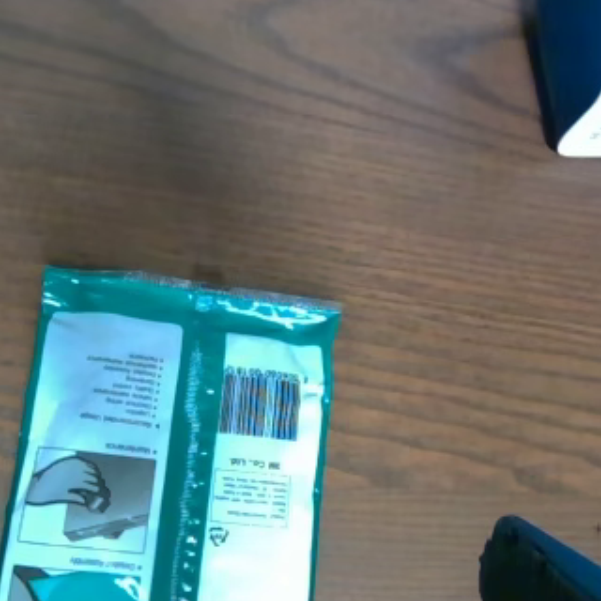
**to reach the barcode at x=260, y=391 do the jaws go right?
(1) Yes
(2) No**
(1)

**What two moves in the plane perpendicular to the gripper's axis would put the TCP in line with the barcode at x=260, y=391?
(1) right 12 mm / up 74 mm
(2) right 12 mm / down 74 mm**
(2)

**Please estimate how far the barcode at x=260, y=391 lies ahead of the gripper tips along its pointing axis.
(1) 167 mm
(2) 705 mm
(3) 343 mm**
(1)

